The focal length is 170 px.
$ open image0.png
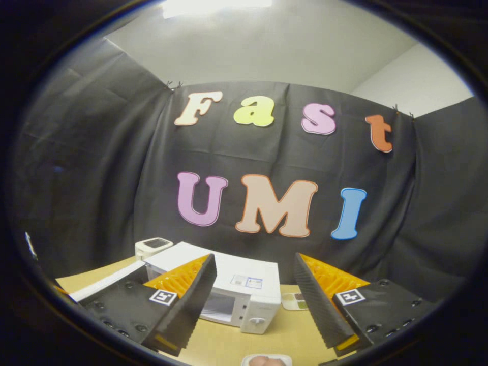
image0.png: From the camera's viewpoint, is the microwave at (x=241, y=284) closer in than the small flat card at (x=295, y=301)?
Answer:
yes
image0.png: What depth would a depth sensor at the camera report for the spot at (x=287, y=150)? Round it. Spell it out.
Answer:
seventy-seven centimetres
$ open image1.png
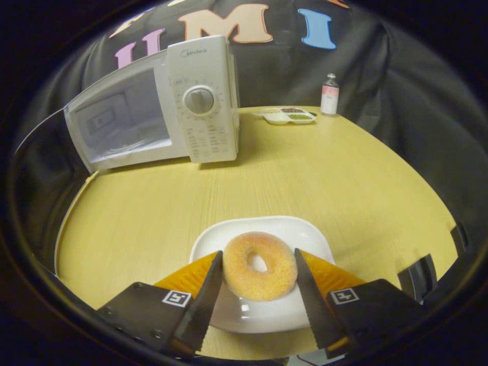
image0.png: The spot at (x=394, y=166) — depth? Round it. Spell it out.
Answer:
sixty-four centimetres
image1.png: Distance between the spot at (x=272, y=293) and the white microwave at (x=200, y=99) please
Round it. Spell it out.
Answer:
twenty-six centimetres
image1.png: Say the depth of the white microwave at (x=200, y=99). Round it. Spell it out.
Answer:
nineteen centimetres
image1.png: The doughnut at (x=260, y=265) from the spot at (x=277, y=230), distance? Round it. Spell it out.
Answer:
six centimetres
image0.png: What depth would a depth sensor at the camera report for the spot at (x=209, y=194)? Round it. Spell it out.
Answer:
eighty-one centimetres
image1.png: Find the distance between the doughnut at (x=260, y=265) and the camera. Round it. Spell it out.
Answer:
twelve centimetres
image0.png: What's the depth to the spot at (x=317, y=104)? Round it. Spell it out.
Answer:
seventy-seven centimetres
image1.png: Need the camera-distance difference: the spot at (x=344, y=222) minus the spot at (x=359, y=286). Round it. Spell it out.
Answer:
twelve centimetres
